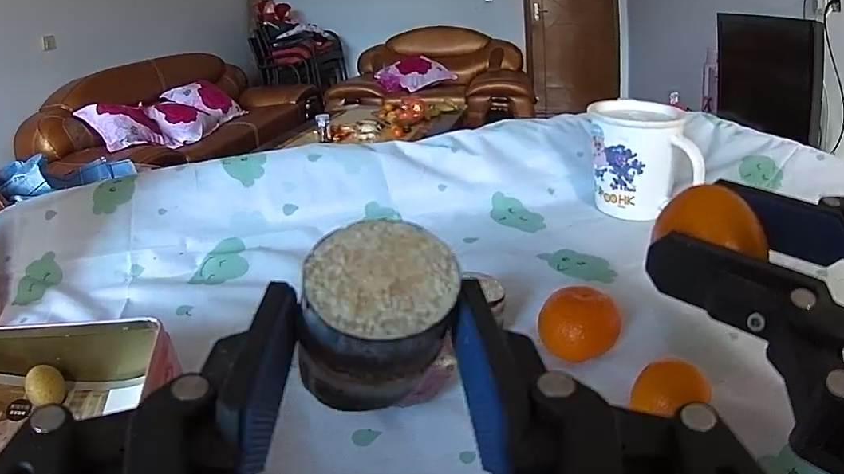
Query: Does the crumb-topped jar seen at <380, 281> measure less than 2 cm from side to side? Reply YES or NO.
Result: NO
Query: What's the depth of the crumb-topped jar seen at <380, 281> in this frame? Use a full sentence.
Result: Measured from the camera, the crumb-topped jar seen at <380, 281> is 10.8 cm away.
